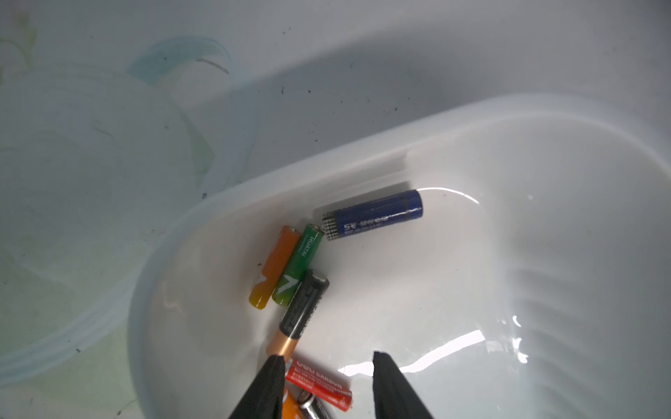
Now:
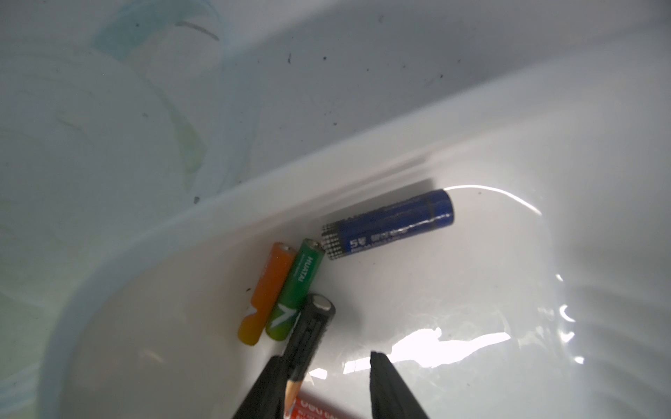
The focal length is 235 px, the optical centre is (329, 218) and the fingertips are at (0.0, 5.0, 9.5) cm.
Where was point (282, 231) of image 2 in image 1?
[289, 217]
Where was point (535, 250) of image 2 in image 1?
[485, 240]
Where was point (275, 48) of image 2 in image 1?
[273, 82]
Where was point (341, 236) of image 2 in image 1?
[337, 221]
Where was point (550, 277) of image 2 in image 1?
[496, 261]
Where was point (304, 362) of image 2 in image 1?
[301, 322]
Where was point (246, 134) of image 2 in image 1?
[250, 145]
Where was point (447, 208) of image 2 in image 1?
[418, 204]
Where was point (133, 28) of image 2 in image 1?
[161, 61]
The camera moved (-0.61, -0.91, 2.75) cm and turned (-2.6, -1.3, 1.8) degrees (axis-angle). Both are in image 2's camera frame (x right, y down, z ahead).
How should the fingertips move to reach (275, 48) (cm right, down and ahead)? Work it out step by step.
Same point in image 1: (273, 82)
Lens distortion: small
Without the rotation = (273, 82) rotated by (2.6, 1.3, -1.8) degrees = (273, 70)
Shift in y = 70 - 48 = 22 px
Pixels from centre = 70 - 218 = -148 px
Depth = (focal length * move down - pixels from centre * move ahead) / shift = (235 * (-0.91) - (-148) * 2.75) / 22 = (-213.85 - (-407)) / 22 = 193.15 / 22 = 8.8 cm
Right of the camera: about -2.0 cm
Down from the camera: about -6.0 cm
Offset = (right, down, depth) - fingertips = (-2.0, -6.0, 8.8) - (0.0, 5.0, 9.5) = (-2.0, -11.0, -0.7) cm
Would the fingertips close on that exact spot? no
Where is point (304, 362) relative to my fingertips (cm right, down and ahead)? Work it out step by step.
Same point in image 1: (301, 322)
Lens distortion: small
Without the rotation = (301, 322) rotated by (2.6, 1.3, -1.8) degrees = (310, 310)
Shift in y = 310 - 362 = -52 px
Pixels from centre = 310 - 218 = 92 px
Depth = (focal length * move down - pixels from centre * move ahead) / shift = (235 * (-0.91) - 92 * 2.75) / (-52) = (-213.85 - 253) / (-52) = -466.85 / (-52) = 9.0 cm
Right of the camera: about -1.0 cm
Down from the camera: about 5.1 cm
Offset = (right, down, depth) - fingertips = (-1.0, 5.1, 9.0) - (0.0, 5.0, 9.5) = (-1.0, 0.1, -0.5) cm
Would the fingertips close on that exact spot? yes
